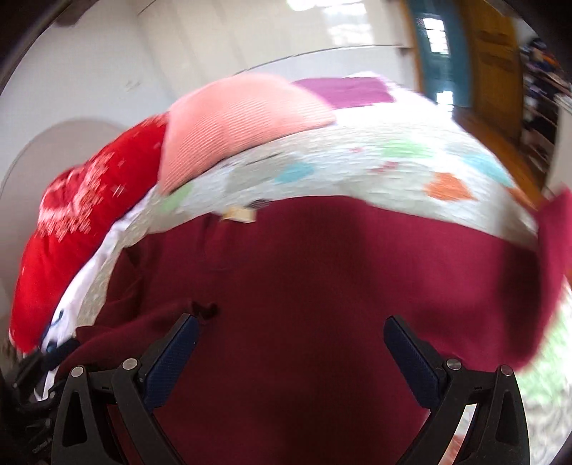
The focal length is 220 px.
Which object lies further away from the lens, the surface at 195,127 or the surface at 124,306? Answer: The surface at 195,127 is the more distant one.
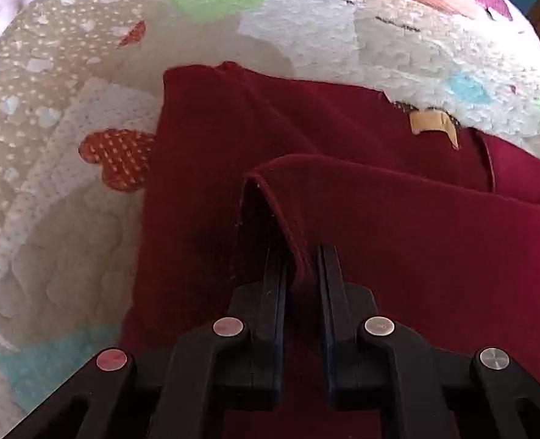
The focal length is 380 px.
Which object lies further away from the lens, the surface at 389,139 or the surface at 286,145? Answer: The surface at 389,139 is the more distant one.
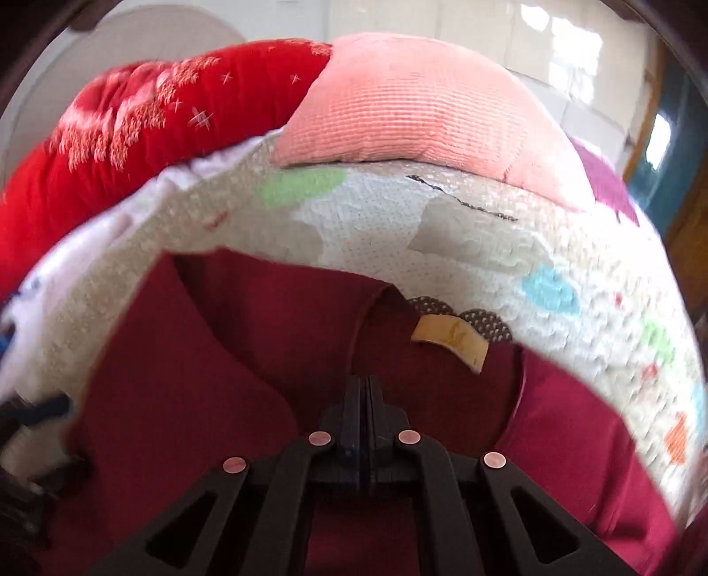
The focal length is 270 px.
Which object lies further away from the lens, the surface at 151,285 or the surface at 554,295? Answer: The surface at 554,295 is the more distant one.
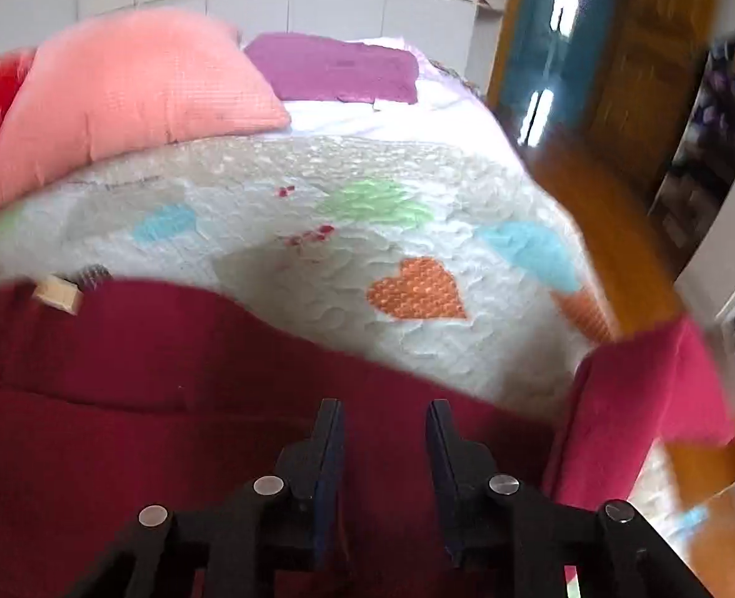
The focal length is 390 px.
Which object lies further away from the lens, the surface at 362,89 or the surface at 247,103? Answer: The surface at 362,89 is the more distant one.
